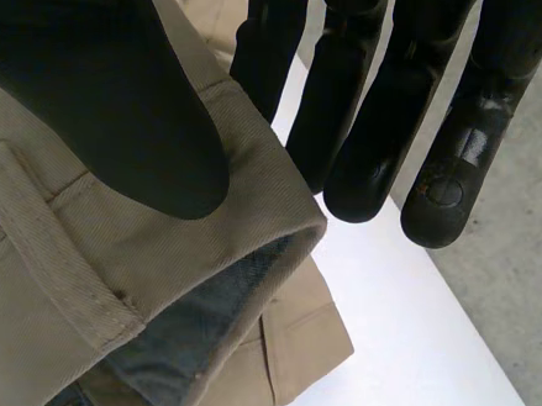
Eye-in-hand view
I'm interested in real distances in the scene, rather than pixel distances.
The direct distance between pixel x=325, y=252 and pixel x=335, y=273 works out to 28 mm.
Measured in 3D, the distance from pixel x=395, y=347 to pixel x=514, y=131 is 316 mm.
The distance from the camera to pixel x=514, y=131 is 614 mm.
The range from the camera to pixel x=464, y=386 is 566 mm.
